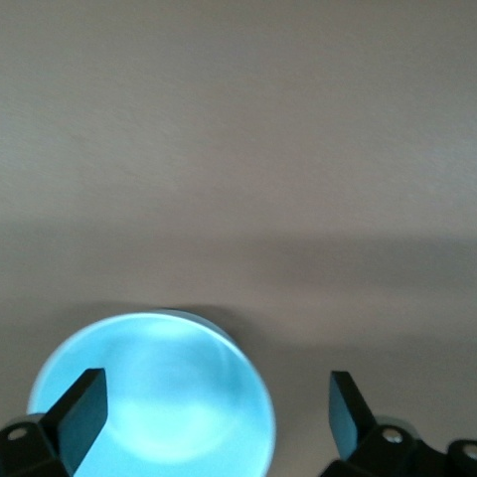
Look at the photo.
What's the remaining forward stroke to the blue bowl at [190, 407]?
Roughly 2.3 in.

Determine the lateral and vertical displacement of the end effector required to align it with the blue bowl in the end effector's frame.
0.9 in left and 1.9 in down to line up with the blue bowl.

